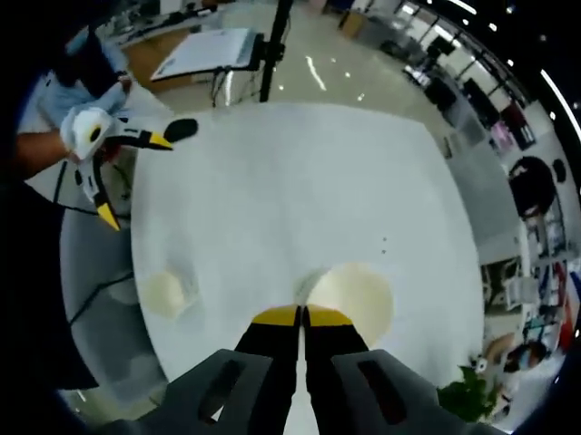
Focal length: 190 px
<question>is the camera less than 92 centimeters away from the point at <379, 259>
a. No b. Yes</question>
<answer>b</answer>
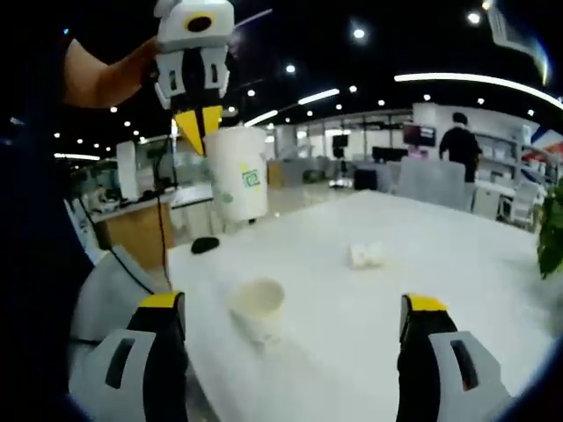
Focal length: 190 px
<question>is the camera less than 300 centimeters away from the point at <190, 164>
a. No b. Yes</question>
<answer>a</answer>
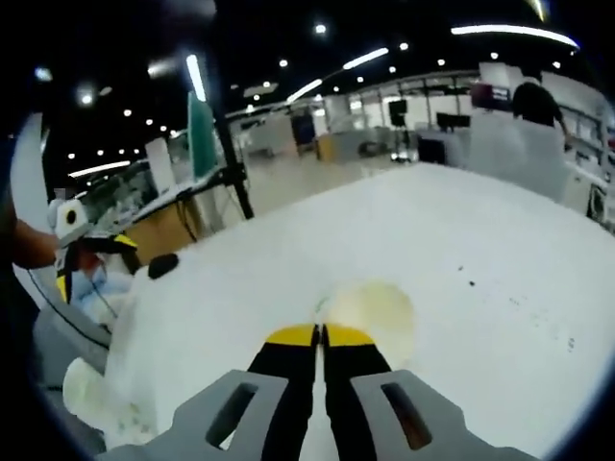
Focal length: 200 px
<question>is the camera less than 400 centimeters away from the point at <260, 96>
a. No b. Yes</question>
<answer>a</answer>
